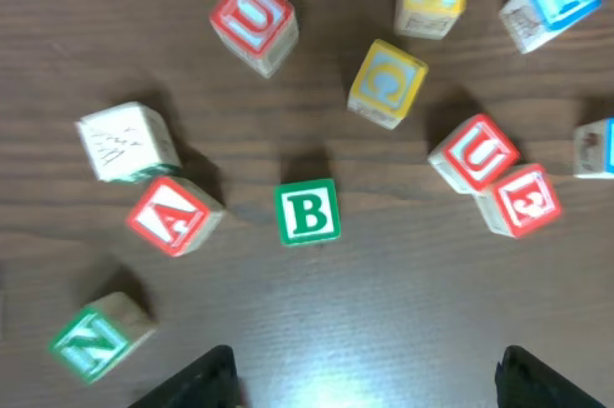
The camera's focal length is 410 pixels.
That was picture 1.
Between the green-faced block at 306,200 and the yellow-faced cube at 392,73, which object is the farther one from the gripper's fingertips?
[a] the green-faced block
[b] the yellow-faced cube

[b]

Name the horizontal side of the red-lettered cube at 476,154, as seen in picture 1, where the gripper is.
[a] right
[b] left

[b]

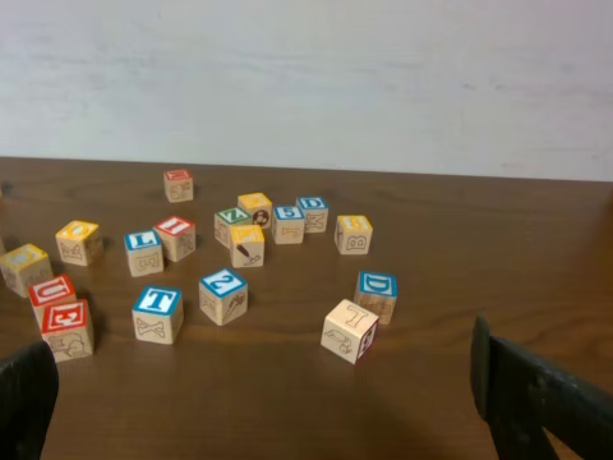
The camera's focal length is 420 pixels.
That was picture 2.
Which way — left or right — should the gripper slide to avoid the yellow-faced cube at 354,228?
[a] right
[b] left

[b]

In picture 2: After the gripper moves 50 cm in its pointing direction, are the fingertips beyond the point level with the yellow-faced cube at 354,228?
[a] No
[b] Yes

[b]

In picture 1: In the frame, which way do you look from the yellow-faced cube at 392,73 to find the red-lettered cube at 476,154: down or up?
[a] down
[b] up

[a]

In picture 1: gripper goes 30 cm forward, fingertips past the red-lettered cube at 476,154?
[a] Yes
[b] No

[a]

